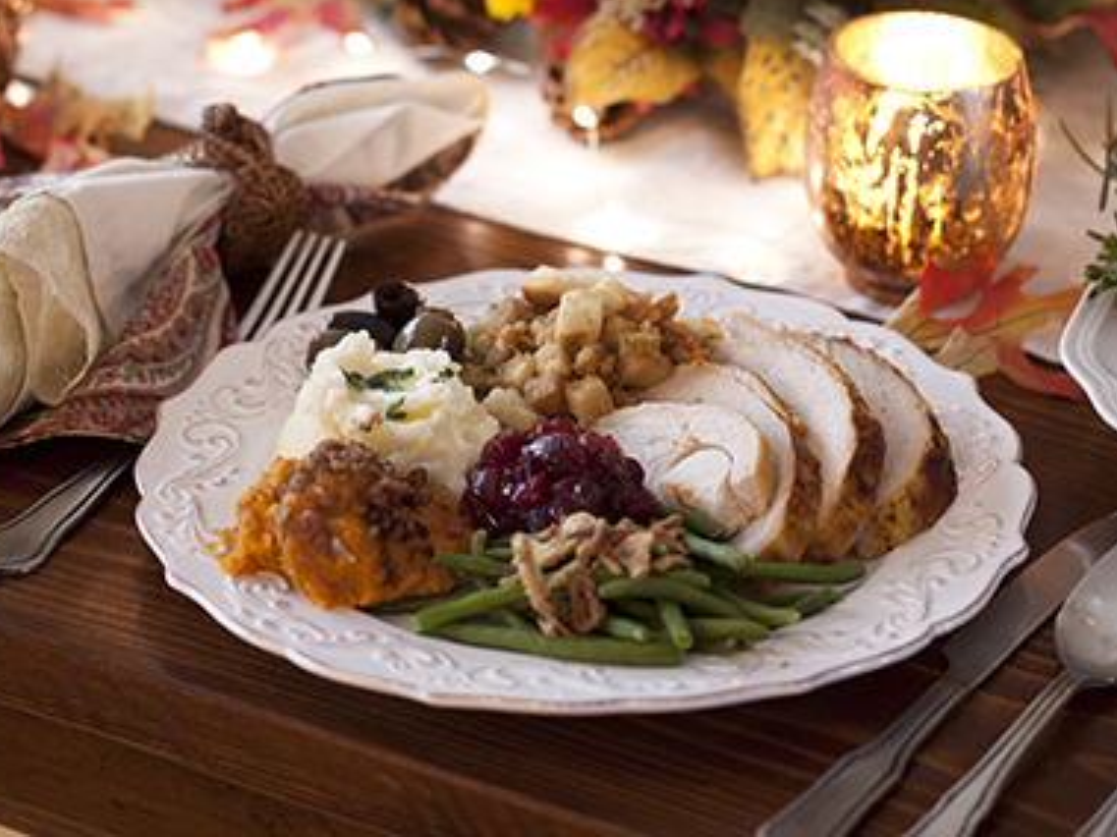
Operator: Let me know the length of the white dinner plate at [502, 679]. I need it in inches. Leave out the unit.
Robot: 11.2
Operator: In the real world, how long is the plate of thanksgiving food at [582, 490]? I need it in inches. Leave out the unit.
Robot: 11.6
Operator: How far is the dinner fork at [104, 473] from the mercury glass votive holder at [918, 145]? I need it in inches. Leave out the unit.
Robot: 12.8
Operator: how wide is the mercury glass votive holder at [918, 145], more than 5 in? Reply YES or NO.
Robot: NO.
